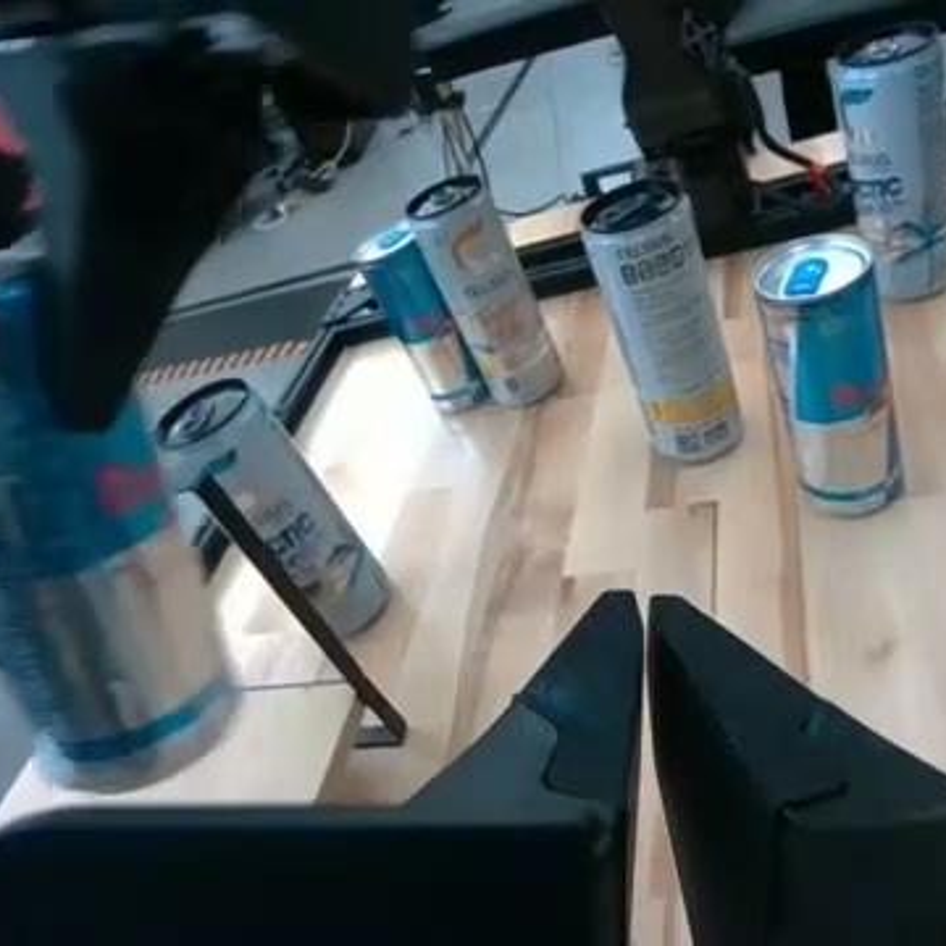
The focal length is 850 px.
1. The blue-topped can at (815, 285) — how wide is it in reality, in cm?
about 4.9 centimeters
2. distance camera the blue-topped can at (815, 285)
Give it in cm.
about 36.4 centimeters
